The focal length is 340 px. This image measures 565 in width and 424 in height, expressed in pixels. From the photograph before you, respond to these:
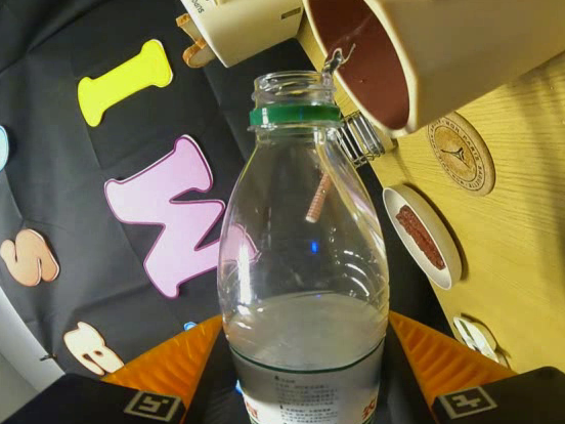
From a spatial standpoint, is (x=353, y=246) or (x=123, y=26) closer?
(x=353, y=246)

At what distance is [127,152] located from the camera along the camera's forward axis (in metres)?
0.746

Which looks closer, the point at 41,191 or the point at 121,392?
the point at 121,392

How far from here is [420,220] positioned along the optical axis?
0.431 metres

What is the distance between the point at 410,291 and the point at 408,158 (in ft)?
1.469

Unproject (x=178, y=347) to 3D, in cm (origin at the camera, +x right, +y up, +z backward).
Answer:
(-4.1, -6.1, -11.6)

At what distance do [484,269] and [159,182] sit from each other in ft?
2.231

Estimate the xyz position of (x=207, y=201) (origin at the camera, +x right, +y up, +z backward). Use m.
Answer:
(-0.168, 0.025, -0.735)

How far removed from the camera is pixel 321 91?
0.339ft

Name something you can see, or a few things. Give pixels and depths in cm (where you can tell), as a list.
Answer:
- beige cup (459, 38)
- cream toaster (241, 7): 34.4 cm
- clear plastic bottle (304, 226)
- small white dish (422, 236): 45.4 cm
- round coaster (460, 153): 28.2 cm

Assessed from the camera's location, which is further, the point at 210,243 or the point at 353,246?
the point at 210,243

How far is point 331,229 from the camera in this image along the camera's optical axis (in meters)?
0.103

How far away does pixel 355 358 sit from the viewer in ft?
0.338

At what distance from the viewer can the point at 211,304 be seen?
772mm

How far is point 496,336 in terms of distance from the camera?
17.30 inches

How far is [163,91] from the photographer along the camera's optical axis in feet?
2.359

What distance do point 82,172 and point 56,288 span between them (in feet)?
1.396

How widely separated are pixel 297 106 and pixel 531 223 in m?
0.249
